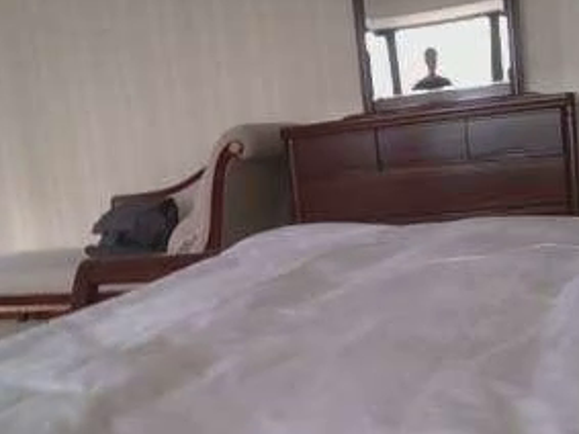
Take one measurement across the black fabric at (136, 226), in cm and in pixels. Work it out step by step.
Real size: about 37.8 cm
Edge pixels: (95, 232), (176, 222)
Size in the image = sqrt((176 - 95)^2 + (232 - 222)^2) = 82 px
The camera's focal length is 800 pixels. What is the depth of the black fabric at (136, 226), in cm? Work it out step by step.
Depth = focal length * real size / size in the image = 800 * 37.8 / 82 = 368.8 cm
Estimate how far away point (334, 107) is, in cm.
362.9
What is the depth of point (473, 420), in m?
0.537
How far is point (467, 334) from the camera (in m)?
0.716
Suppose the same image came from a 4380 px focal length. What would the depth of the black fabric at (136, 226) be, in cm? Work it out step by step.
Depth = focal length * real size / size in the image = 4380 * 37.8 / 82 = 2019.1 cm
